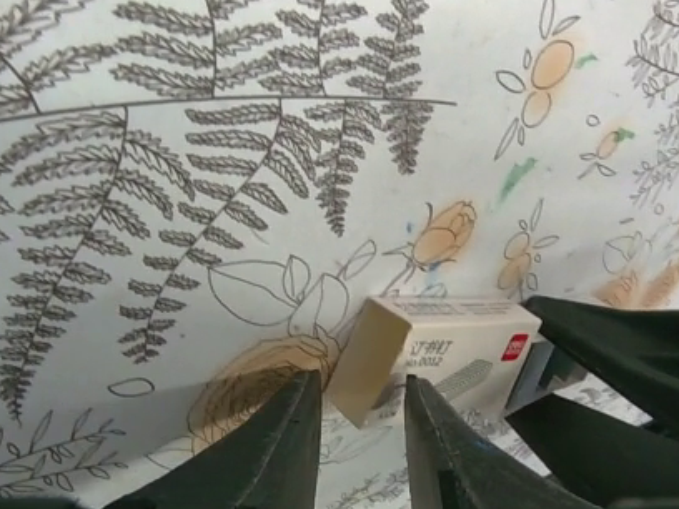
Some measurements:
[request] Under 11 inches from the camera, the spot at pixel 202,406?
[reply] Yep
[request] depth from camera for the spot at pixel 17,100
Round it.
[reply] 3 inches
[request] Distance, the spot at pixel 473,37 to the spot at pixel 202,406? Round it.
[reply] 4 inches
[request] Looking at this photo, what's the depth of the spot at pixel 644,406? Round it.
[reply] 6 inches
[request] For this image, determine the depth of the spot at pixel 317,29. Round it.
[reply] 4 inches
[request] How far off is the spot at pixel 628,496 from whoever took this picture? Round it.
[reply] 7 inches
